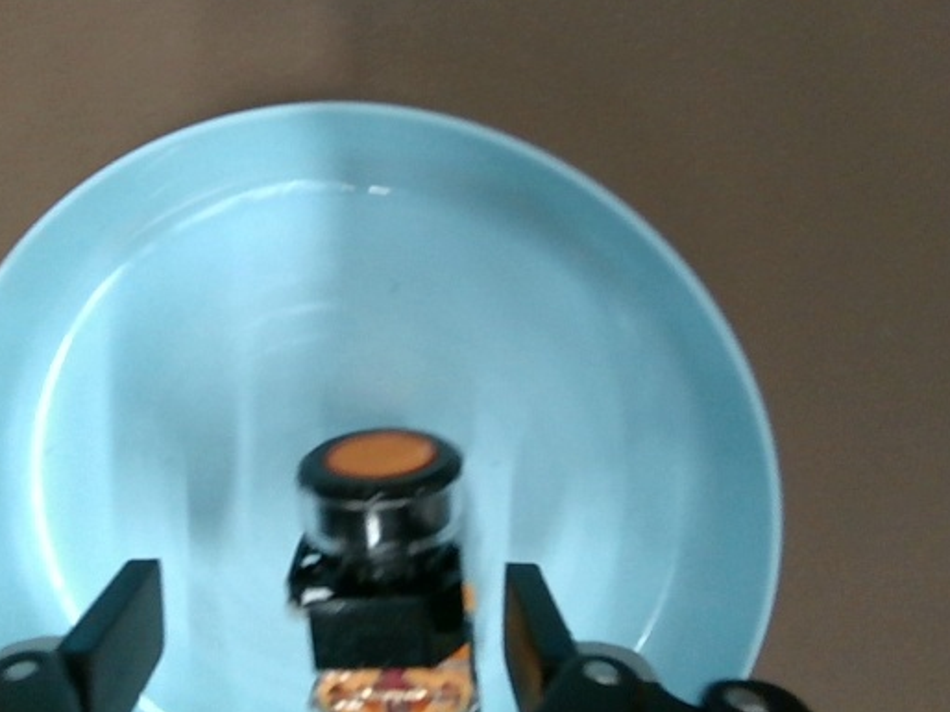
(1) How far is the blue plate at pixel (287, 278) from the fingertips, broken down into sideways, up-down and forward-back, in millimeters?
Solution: left 10; up 77; forward 1
